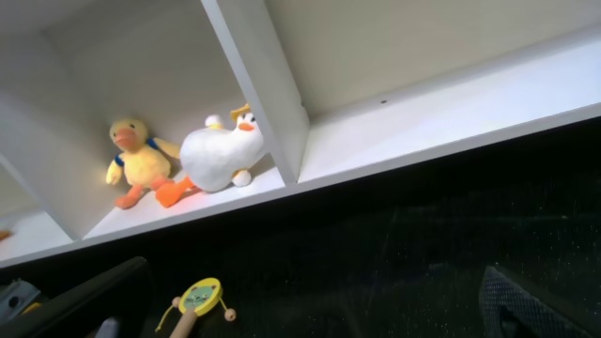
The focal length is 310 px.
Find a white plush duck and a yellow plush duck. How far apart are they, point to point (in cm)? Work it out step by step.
White plush duck: pixel (222, 151), depth ≈ 34.2 cm
Yellow plush duck: pixel (145, 163), depth ≈ 44.6 cm
Gap across the image ≈ 13.9 cm
Depth gap = 44.6 − 34.2 = 10.4 cm
Total distance = √(gap across the image² + depth gap²) = √(13.9² + 10.4²) = 17.4 cm
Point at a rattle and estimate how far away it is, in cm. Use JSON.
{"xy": [201, 297], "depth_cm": 34.1}
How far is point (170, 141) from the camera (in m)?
0.486
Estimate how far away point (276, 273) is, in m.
0.346
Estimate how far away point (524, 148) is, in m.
0.361
